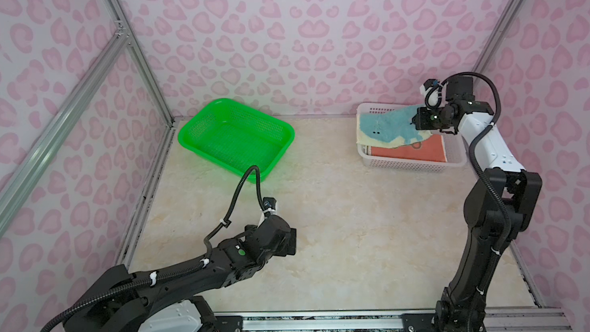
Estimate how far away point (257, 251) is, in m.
0.643
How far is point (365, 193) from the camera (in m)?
1.012
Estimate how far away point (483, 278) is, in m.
0.602
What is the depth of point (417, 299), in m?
0.807
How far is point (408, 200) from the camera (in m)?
0.997
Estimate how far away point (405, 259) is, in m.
0.869
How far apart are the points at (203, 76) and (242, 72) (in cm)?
14.7
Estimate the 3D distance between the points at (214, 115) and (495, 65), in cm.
102.0
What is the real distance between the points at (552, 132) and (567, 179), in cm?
13.0
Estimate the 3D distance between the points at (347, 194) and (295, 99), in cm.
43.6
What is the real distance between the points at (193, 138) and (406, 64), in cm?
82.2
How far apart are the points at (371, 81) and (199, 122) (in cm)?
66.6
